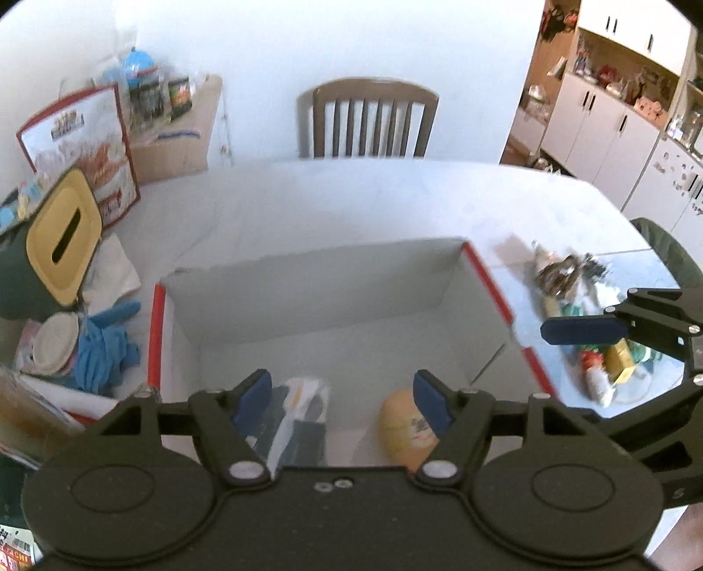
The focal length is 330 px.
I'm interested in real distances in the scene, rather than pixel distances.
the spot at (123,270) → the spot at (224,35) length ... 90.7 cm
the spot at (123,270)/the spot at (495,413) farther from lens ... the spot at (123,270)
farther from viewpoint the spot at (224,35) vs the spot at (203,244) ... the spot at (224,35)
